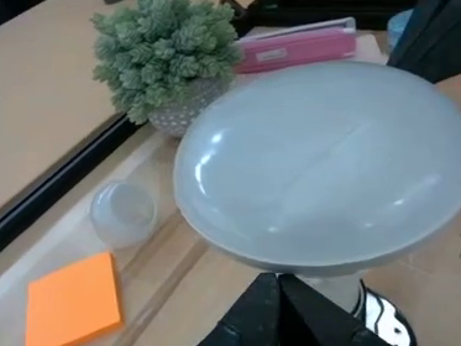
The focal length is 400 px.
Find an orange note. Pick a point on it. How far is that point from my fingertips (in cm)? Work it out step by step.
Where the fingertips would meet: pixel (265, 292), depth ~ 11.0 cm
Orange note: pixel (72, 297), depth ~ 31.9 cm
Forward = object depth - fingertip depth = 31.9 - 11.0 = 20.9 cm
Right of the fingertips ~ -13.5 cm
Down from the fingertips ~ 4.0 cm
Total distance = sqrt(forward**2 + right**2 + down**2) = sqrt(20.9**2 + (-13.5)**2 + 4.0**2) = 25.2 cm
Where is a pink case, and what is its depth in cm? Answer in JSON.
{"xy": [321, 41], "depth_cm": 45.3}
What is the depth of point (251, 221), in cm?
11.5
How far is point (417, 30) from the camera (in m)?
0.14
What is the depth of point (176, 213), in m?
0.37
